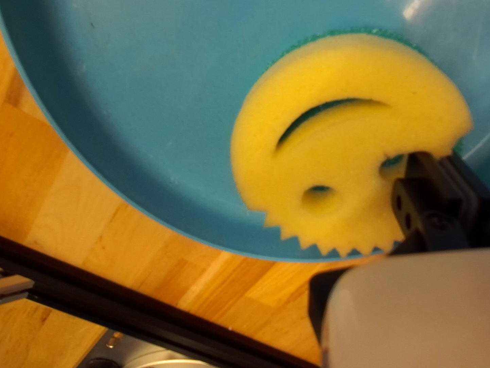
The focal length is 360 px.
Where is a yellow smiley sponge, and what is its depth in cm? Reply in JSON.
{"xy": [353, 104], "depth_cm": 14.1}
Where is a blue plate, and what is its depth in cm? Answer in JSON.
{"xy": [142, 68], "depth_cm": 16.8}
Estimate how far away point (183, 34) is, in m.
0.16
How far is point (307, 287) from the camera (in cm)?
26.3
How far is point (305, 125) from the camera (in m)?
0.14
